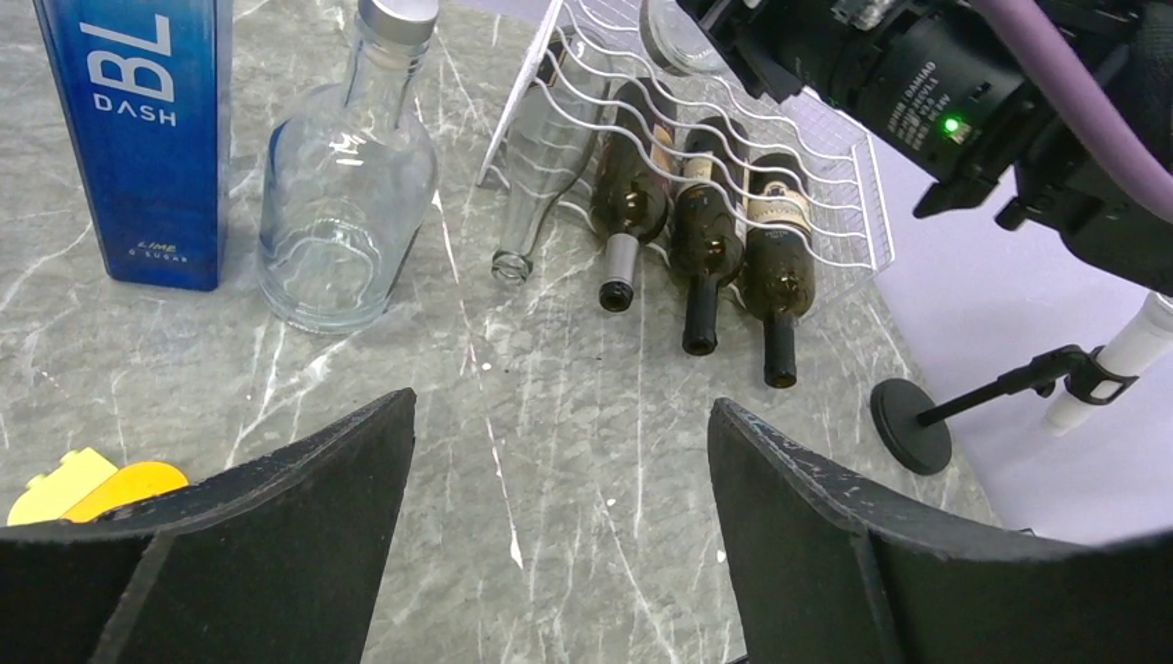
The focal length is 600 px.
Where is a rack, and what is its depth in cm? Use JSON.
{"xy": [796, 127], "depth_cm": 65.9}
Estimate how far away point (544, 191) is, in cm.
51.3
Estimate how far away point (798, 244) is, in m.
0.616
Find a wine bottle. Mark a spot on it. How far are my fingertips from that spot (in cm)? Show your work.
Where the fingertips would meet: at (560, 406), depth: about 14.9 cm
Wine bottle: at (706, 227), depth: about 57.3 cm
Ahead = object depth - fingertip depth = 57.3 - 14.9 = 42.4 cm
Right of the fingertips: about 12.2 cm
Down from the fingertips: about -12.1 cm
Straight-line distance = sqrt(ahead^2 + right^2 + down^2) = sqrt(42.4^2 + 12.2^2 + (-12.1)^2) = 45.7 cm
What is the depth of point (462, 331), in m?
0.473
